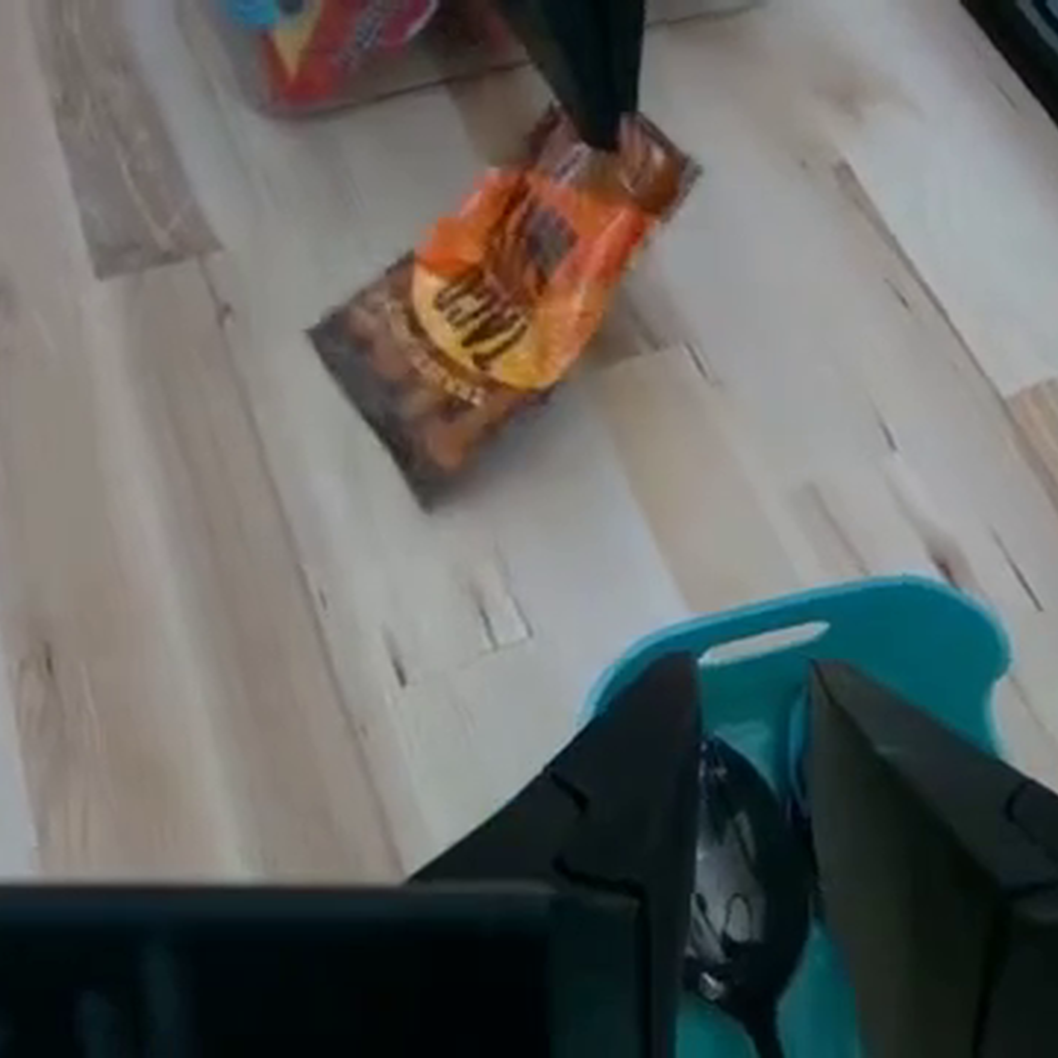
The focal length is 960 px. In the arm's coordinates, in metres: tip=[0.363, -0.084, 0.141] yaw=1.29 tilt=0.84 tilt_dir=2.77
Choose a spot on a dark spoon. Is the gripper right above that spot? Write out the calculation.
Dark spoon: pixel (747, 927)
Spot straight below the gripper: (643, 880)
Gap right in the picture ≈ 0.024 m
Gap up in the picture ≈ -0.012 m
Picture right, in the arm's axes = (cos(yaw), sin(yaw)) = (cos(1.29), sin(1.29)) = (0.277, 0.961)
Picture up, in the arm's axes = (-sin(yaw), cos(yaw)) = (-0.961, 0.277)
Move = gap right × picture right + gap up × picture up = 0.024 × (0.277, 0.961) + (-0.012) × (-0.961, 0.277) = (0.018, 0.020) m
Goal = tip + move = (0.363, -0.084) + (0.018, 0.020) = (0.381, -0.064) m
Length of the move = √(0.018² + 0.020²) = 0.027 m
Lined up (within 0.02 m)? 0.027 ≥ 0.02, so no
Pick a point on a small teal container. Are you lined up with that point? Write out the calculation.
Small teal container: pixel (897, 627)
Spot straight below the gripper: (643, 880)
Gap right in the picture ≈ 0.057 m
Gap up in the picture ≈ 0.053 m
Picture right, in the arm's axes = (cos(yaw), sin(yaw)) = (cos(1.29), sin(1.29)) = (0.277, 0.961)
Picture up, in the arm's axes = (-sin(yaw), cos(yaw)) = (-0.961, 0.277)
Move = gap right × picture right + gap up × picture up = 0.057 × (0.277, 0.961) + 0.053 × (-0.961, 0.277) = (-0.035, 0.069) m
Goal = tip + move = (0.363, -0.084) + (-0.035, 0.069) = (0.328, -0.015) m
Length of the move = √((-0.035)² + 0.069²) = 0.077 m
Lined up (within 0.02 m)? 0.077 ≥ 0.02, so no
